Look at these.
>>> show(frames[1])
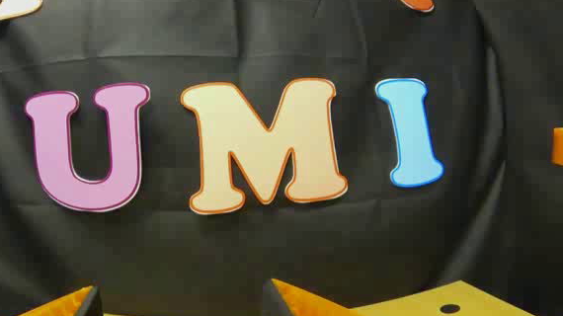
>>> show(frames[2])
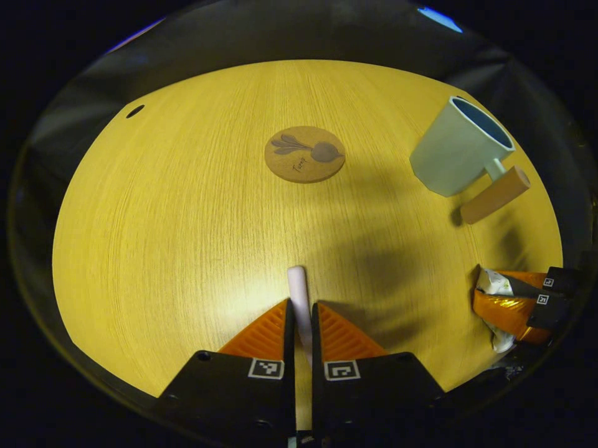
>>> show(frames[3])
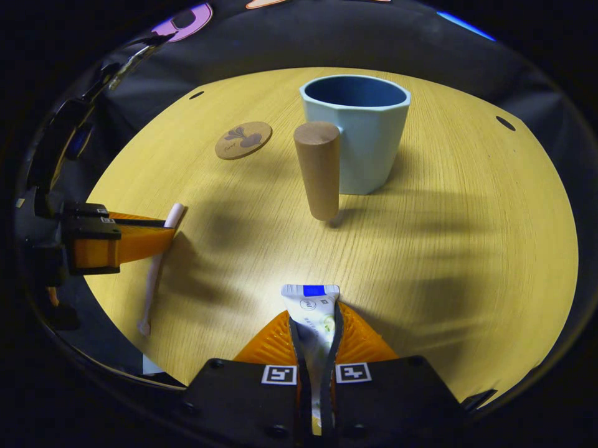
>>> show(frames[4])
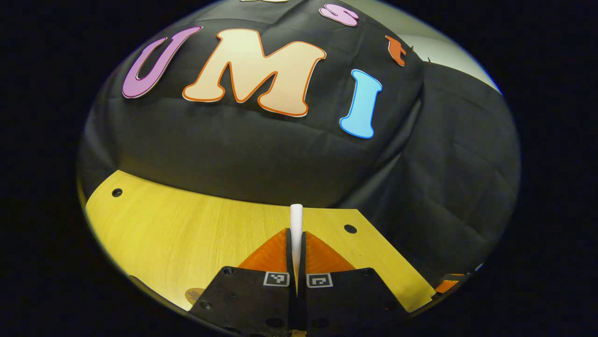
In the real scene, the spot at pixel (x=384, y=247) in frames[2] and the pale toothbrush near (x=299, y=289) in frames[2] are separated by 7.8 cm, point to point.
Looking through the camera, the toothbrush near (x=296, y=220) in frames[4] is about 13.8 cm away.
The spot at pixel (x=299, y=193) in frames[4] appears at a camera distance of 54.3 cm.
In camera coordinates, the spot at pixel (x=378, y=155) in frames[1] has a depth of 72.9 cm.
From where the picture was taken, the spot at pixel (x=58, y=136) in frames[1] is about 55.2 cm away.
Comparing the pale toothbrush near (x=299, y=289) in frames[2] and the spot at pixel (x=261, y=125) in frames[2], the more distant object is the spot at pixel (x=261, y=125) in frames[2].
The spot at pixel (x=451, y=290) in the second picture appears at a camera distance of 13.3 cm.
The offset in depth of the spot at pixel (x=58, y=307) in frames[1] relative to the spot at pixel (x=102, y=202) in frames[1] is -48.5 cm.
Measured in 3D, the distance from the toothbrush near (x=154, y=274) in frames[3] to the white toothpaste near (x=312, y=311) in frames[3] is 17.4 cm.
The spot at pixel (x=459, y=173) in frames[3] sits 16.2 cm from the camera.
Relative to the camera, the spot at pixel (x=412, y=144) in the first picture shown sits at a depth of 73.7 cm.
